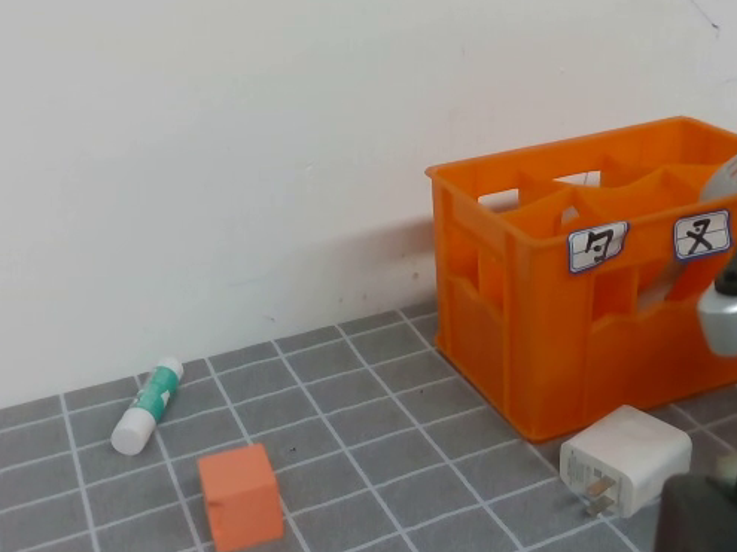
<question>Need depth of pixel x=338, y=539 from the camera. A rough figure will do.</question>
<answer>Pixel x=338, y=539 sits about 467 mm away.</answer>
<question>Need depth of pixel x=125, y=325 from the camera. A rough figure will do.</question>
<answer>Pixel x=125, y=325 sits about 614 mm away.</answer>
<question>Need depth of pixel x=109, y=500 from the camera. A rough figure will do.</question>
<answer>Pixel x=109, y=500 sits about 508 mm away.</answer>
<question>Need depth of pixel x=509, y=220 from the camera. A rough figure will do.</question>
<answer>Pixel x=509, y=220 sits about 523 mm away.</answer>
